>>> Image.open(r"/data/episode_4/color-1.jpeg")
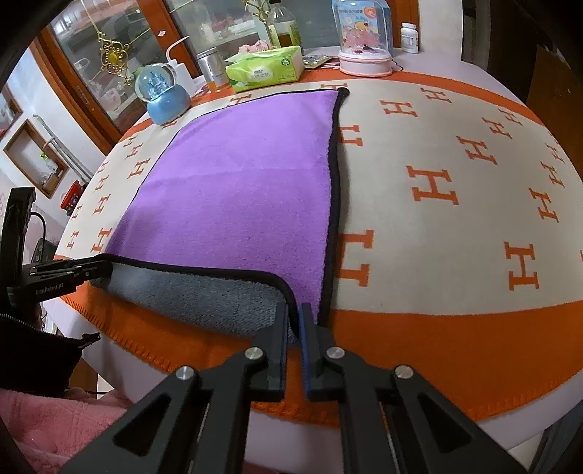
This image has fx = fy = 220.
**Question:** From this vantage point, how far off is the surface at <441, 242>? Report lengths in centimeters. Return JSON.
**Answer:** {"result_cm": 14.6}

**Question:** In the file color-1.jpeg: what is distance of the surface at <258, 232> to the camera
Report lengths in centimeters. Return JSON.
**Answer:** {"result_cm": 18.1}

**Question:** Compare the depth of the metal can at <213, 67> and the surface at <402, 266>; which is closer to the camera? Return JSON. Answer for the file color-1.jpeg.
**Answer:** {"result": "surface at <402, 266>"}

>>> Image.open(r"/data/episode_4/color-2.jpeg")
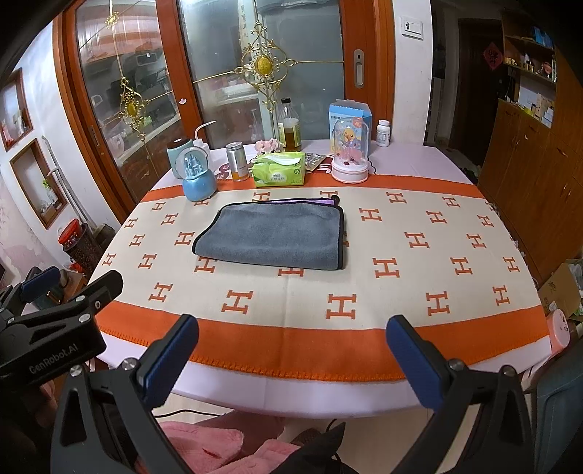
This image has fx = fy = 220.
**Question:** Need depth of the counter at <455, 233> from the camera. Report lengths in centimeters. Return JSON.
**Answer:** {"result_cm": 41.6}

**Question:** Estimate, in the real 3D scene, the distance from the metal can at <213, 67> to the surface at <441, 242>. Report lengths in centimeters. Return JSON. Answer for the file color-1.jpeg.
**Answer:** {"result_cm": 52.1}

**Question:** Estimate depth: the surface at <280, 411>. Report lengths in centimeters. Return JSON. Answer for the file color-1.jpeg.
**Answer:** {"result_cm": 11.9}

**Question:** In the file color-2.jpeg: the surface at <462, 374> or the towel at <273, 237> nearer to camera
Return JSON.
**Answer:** {"result": "surface at <462, 374>"}

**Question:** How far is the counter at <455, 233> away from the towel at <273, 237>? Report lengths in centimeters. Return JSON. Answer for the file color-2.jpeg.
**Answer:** {"result_cm": 41.8}

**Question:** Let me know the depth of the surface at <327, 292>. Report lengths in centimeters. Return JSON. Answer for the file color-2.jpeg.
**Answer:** {"result_cm": 36.2}

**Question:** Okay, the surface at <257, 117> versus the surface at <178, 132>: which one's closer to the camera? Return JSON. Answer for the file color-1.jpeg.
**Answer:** {"result": "surface at <257, 117>"}

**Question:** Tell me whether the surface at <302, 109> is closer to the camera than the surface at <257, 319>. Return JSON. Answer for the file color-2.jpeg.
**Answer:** {"result": false}

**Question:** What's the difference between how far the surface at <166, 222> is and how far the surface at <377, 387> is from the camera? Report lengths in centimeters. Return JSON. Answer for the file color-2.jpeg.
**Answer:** {"result_cm": 29.2}

